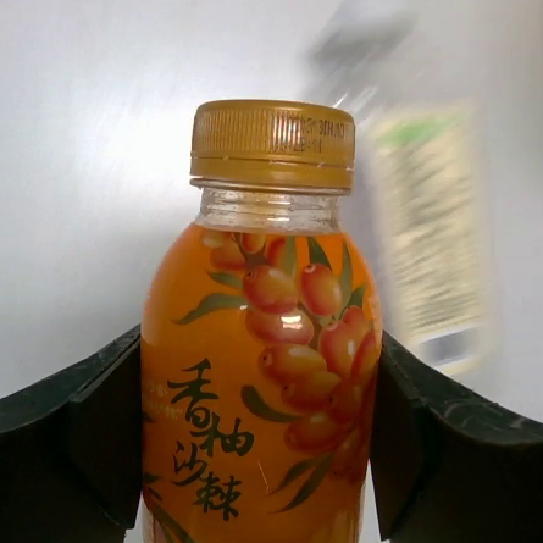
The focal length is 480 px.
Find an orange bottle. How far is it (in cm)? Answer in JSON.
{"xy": [261, 327], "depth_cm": 9.4}
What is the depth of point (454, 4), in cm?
34.1
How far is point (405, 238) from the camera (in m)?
0.256
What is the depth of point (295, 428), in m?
0.097
